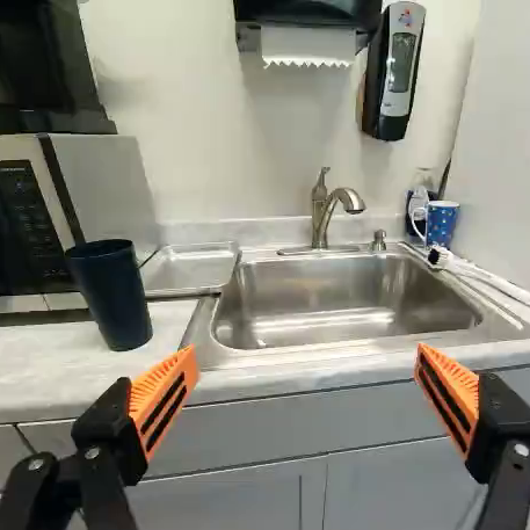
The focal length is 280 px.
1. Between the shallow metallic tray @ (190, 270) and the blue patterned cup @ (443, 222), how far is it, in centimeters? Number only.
73.3
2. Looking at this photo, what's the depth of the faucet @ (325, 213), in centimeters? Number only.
77.0
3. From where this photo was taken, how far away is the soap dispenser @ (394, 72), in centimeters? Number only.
69.5
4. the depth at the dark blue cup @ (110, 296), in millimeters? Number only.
410
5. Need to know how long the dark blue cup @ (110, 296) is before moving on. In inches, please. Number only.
7.2
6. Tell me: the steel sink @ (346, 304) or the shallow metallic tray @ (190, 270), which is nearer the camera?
shallow metallic tray
